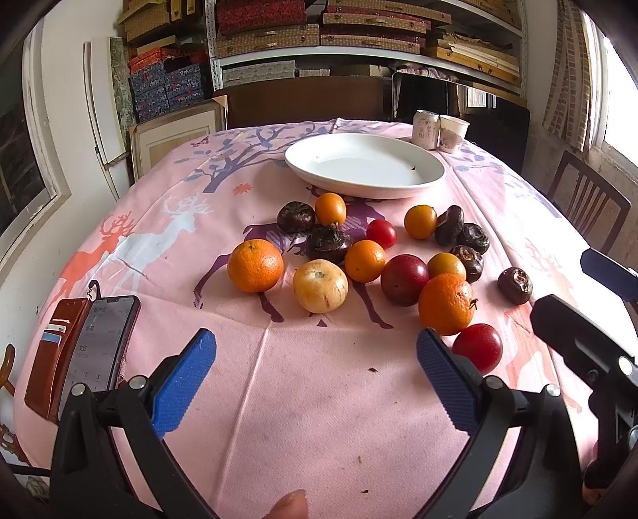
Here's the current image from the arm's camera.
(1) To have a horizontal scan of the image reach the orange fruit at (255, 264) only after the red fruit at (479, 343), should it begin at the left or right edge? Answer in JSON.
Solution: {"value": "right"}
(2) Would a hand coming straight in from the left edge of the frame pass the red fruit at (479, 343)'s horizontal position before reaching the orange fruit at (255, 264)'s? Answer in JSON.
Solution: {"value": "no"}
